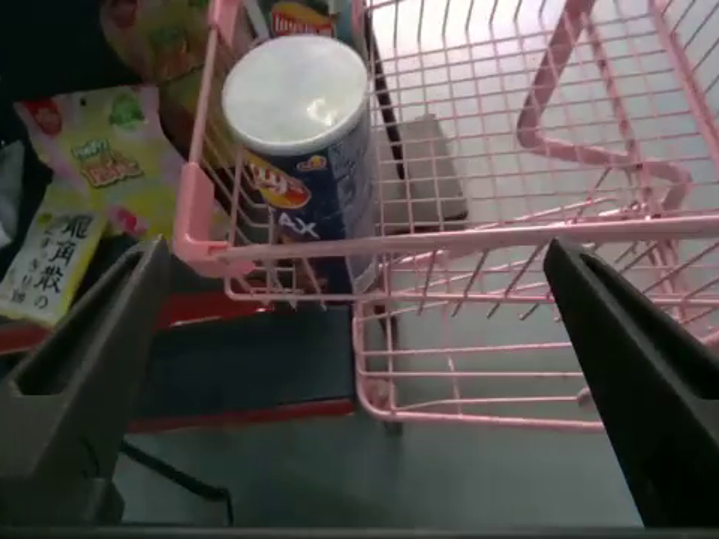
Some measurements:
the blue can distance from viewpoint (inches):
9.0
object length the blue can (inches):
4.4
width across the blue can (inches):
2.4
